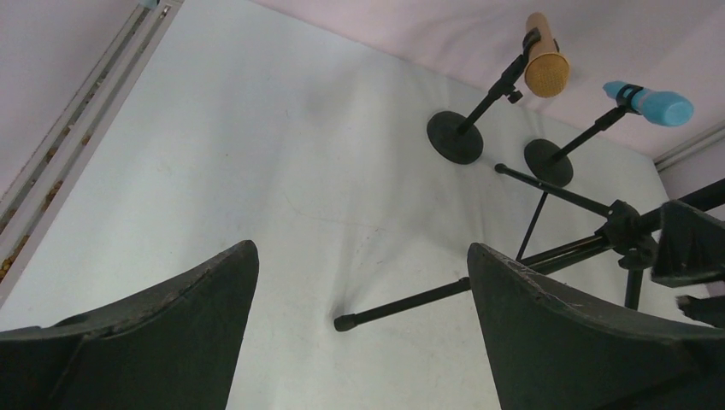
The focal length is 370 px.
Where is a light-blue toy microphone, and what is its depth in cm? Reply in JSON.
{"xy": [663, 107], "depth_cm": 49.3}
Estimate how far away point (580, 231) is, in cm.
69.4
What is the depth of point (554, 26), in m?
0.660
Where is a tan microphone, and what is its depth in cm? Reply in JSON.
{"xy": [547, 67], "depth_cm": 41.4}
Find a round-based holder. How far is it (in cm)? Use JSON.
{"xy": [459, 147], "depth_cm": 65.8}
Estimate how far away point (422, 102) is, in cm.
70.0
